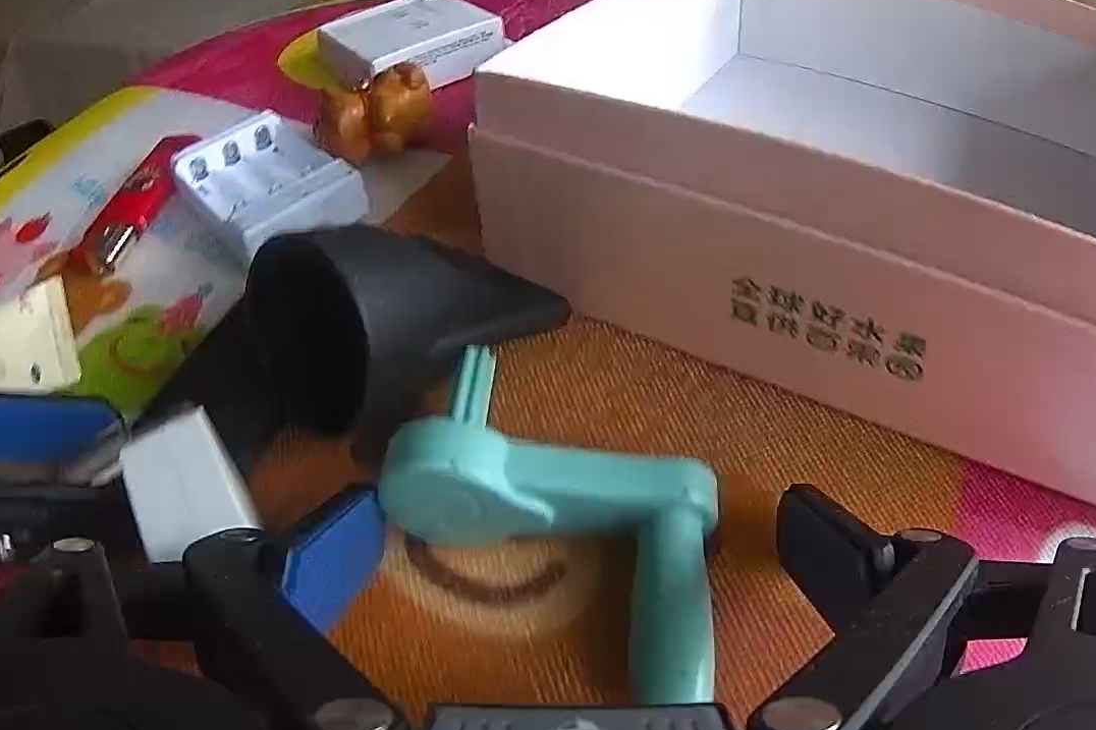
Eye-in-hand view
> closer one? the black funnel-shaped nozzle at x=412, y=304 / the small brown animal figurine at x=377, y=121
The black funnel-shaped nozzle.
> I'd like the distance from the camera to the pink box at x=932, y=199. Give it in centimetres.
13.8 centimetres.
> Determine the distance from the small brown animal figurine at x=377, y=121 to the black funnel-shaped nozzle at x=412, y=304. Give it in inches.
5.0 inches.
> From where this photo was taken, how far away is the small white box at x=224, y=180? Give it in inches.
10.4 inches.
